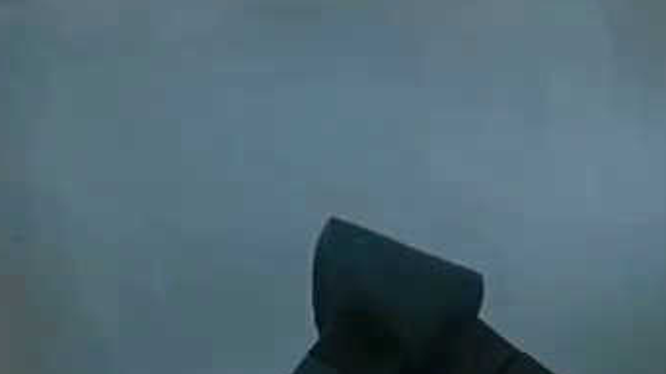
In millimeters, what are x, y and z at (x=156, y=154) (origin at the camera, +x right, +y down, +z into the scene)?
(-42, -8, 151)

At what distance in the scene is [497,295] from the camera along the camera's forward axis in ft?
0.54

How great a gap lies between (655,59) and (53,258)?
0.15m

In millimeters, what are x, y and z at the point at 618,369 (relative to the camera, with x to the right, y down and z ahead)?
(78, 50, 173)

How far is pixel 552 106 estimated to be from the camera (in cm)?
15.1

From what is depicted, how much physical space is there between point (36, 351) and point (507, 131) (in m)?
0.13

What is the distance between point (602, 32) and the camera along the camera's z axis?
0.15 m

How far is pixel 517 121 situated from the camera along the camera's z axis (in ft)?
0.50

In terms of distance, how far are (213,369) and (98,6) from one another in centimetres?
9.4

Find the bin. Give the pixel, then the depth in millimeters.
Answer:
(104,189), 153 millimeters

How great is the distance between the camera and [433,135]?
0.15m

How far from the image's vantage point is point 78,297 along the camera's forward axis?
0.527 feet

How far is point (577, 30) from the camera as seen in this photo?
14.6cm

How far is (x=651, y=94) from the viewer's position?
0.15m

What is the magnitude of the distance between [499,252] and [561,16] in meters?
0.06

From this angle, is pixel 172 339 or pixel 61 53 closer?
pixel 61 53
